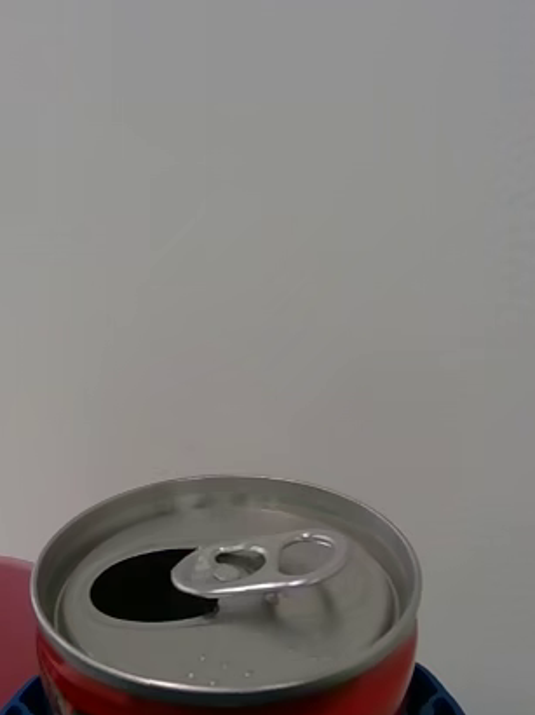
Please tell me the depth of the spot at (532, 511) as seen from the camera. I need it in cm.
Approximately 23.8 cm
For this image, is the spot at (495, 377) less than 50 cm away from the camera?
Yep
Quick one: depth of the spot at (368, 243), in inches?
Approximately 10.1 in
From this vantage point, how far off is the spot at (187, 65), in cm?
Approximately 28.7 cm
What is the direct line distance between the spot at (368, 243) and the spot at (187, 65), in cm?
Approximately 10.7 cm
